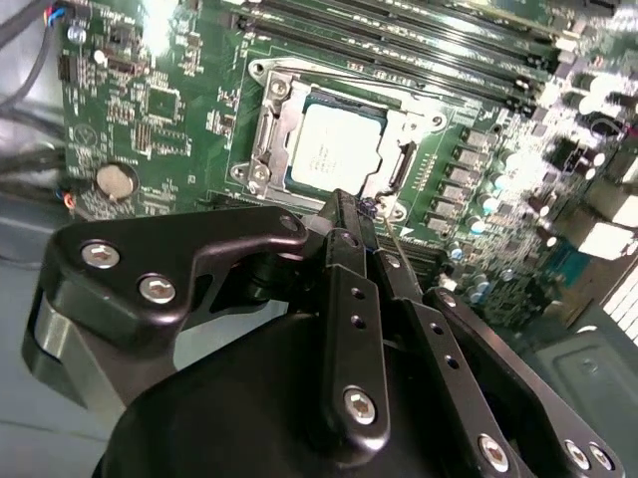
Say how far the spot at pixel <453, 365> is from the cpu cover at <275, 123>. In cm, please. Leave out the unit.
15.2

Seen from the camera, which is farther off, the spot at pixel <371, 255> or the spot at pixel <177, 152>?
spot at pixel <177, 152>

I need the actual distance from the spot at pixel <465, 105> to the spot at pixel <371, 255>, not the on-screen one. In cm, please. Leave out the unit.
11.8

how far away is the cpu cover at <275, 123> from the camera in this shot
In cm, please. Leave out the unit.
20.0

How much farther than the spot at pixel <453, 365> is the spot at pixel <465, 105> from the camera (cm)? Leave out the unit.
11.3

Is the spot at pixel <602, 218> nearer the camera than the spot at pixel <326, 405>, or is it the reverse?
spot at pixel <326, 405>

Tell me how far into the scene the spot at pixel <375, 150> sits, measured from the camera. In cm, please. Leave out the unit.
20.5

